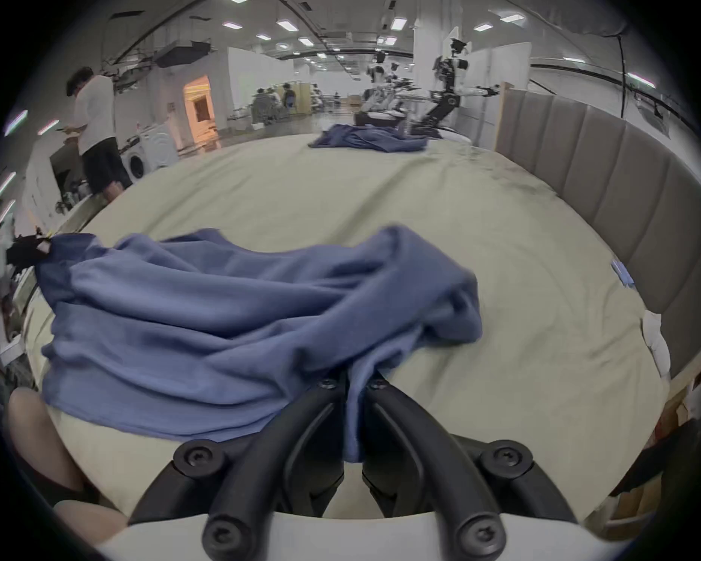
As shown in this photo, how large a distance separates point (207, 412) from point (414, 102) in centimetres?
439.1

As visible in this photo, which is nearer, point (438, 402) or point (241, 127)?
point (438, 402)

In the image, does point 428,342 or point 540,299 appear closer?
point 428,342

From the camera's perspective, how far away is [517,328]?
156 millimetres

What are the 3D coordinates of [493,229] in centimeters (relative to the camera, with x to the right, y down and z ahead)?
(20.8, -7.6, 26.2)

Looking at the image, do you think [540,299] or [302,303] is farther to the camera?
[540,299]

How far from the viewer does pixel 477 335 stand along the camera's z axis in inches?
5.82

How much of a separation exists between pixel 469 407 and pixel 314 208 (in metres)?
0.287

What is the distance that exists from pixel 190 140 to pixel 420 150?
8.004m

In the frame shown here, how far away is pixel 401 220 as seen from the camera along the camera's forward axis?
0.265 m

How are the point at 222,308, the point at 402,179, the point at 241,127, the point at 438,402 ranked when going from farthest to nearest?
the point at 241,127, the point at 402,179, the point at 222,308, the point at 438,402

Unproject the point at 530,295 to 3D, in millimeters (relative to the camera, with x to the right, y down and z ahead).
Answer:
(197, 16, 180)

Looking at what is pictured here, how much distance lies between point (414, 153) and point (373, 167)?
20.8 cm

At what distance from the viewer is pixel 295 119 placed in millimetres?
5203

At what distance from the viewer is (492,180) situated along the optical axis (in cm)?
41.5

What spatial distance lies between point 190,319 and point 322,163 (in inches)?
16.79

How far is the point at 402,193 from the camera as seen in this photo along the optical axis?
1.058 feet

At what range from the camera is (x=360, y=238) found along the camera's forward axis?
0.236m

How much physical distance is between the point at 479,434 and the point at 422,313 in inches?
3.89

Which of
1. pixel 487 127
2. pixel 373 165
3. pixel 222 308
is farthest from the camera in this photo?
pixel 487 127

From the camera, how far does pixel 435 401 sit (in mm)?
123

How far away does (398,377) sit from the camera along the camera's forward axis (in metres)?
0.136

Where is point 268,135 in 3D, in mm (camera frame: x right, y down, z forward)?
(-1784, -3126, 3730)
